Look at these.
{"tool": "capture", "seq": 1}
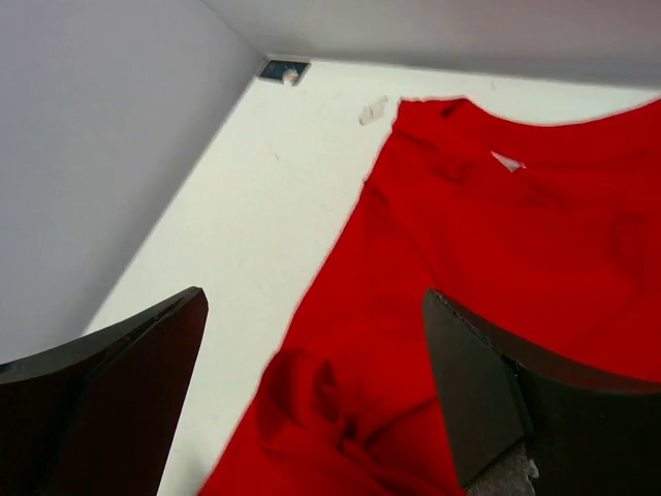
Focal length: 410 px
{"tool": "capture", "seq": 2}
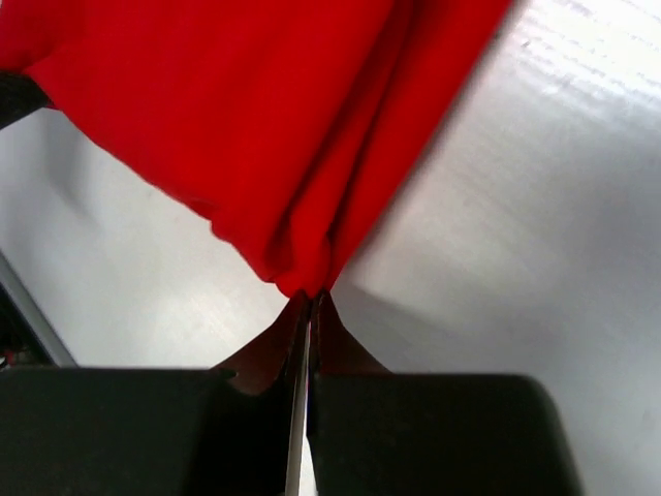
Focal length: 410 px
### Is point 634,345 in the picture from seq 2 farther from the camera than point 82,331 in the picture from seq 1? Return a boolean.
False

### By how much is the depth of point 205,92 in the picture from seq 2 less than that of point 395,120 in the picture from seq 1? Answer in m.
0.189 m

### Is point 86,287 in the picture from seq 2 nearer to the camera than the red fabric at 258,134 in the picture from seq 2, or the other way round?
The red fabric at 258,134 in the picture from seq 2

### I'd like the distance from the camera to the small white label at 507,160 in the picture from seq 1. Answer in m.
0.260 m

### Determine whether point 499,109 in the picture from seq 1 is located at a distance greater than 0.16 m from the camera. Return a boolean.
True

